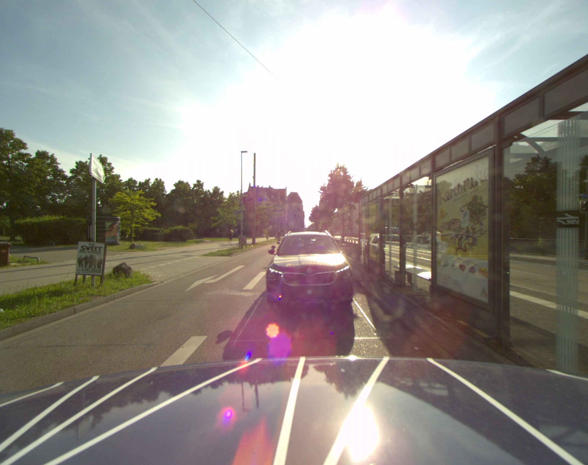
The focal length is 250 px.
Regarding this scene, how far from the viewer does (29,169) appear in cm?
3232

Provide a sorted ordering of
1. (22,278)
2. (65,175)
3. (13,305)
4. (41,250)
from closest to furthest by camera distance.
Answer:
(13,305) → (22,278) → (41,250) → (65,175)

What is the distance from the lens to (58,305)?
5.71m

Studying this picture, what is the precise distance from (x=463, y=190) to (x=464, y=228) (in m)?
0.51

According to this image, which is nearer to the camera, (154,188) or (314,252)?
(314,252)

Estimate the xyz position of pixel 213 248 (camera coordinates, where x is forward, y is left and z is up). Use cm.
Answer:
(2257, 714, -146)

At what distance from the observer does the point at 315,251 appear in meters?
6.64

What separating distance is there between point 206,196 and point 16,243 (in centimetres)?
3241

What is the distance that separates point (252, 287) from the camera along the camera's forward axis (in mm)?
7637

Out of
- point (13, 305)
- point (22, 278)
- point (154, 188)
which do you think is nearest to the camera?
point (13, 305)

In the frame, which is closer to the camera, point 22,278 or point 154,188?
point 22,278

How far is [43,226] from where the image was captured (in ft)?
75.0

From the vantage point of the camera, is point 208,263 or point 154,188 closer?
point 208,263

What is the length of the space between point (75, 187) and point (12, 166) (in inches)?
375

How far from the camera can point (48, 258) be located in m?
14.4

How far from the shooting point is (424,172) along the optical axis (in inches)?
165

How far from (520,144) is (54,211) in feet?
166

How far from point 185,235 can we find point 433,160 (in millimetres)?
35511

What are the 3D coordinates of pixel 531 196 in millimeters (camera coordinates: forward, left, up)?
(36517, -36554, 5537)

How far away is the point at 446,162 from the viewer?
352cm

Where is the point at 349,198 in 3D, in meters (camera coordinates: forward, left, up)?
(16.44, -3.74, 2.28)

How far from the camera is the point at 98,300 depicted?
6108mm

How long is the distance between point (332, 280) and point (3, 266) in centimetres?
1276
